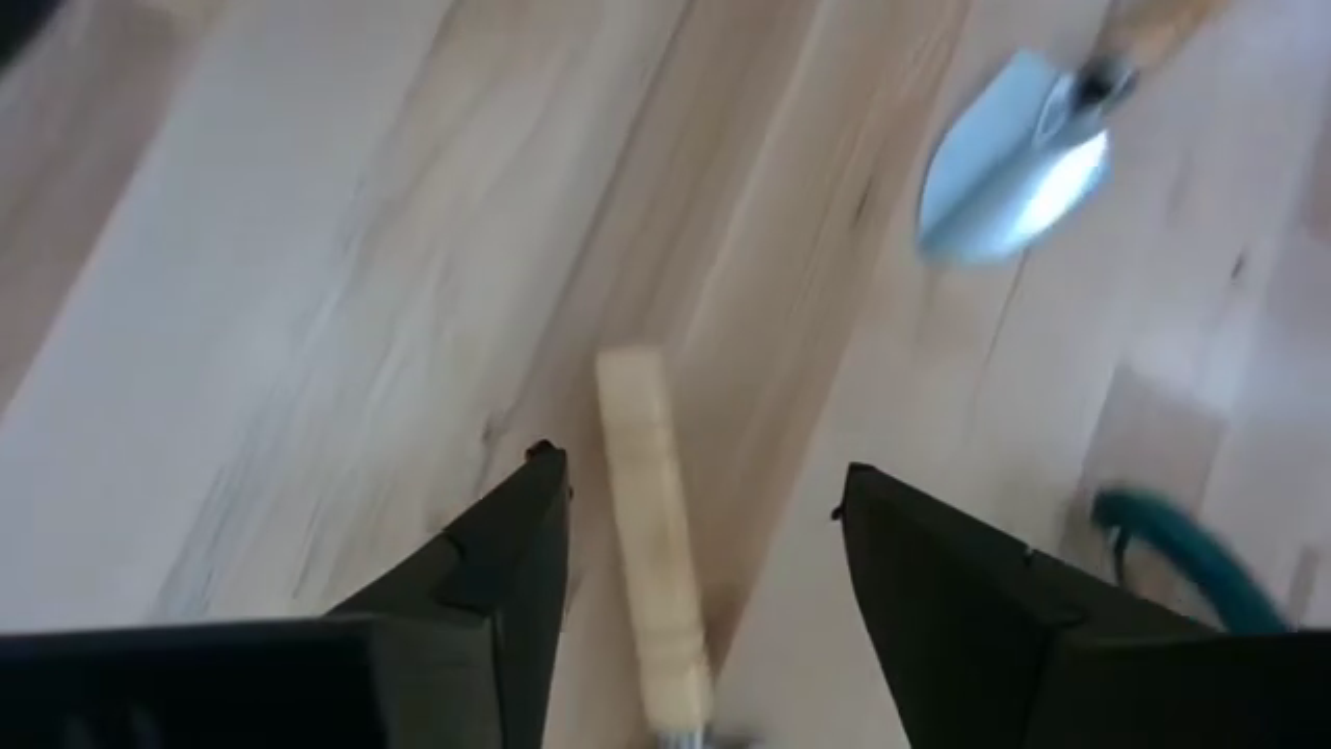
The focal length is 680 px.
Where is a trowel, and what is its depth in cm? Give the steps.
Location: (1020, 165)
Endpoints: (1005, 66), (1109, 158)
Apparent size = sqrt((1109 - 1005)^2 + (158 - 66)^2) = 139 px
Real size: about 4.4 cm
Depth = focal length * real size / apparent size = 680 * 4.4 / 139 = 21.5 cm
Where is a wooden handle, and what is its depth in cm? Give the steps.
Location: (672, 668)
Endpoints: (621, 545), (687, 535)
Apparent size = sqrt((687 - 621)^2 + (545 - 535)^2) = 67 px
Real size: about 1.7 cm
Depth = focal length * real size / apparent size = 680 * 1.7 / 67 = 17.3 cm
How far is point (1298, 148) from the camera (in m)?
0.228
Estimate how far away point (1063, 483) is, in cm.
20.1
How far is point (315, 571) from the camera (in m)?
0.154
